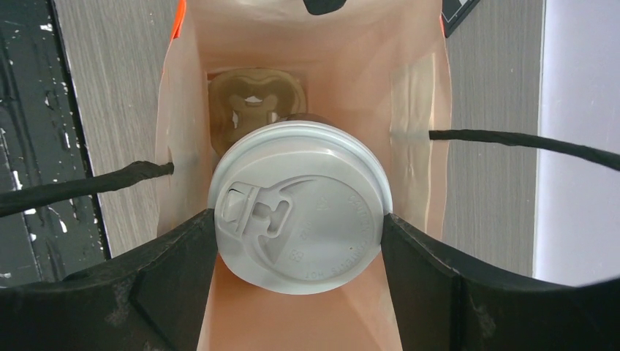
Measured from the camera, the closer of the surface at (517, 74) and the surface at (134, 193) is the surface at (134, 193).
The range from the camera to the surface at (542, 119) is 57.8 cm.
Straight-line distance, the surface at (134, 193) to the surface at (126, 35): 16.8 cm.
Of the surface at (552, 35) and the surface at (126, 35), the camera is closer to the surface at (126, 35).
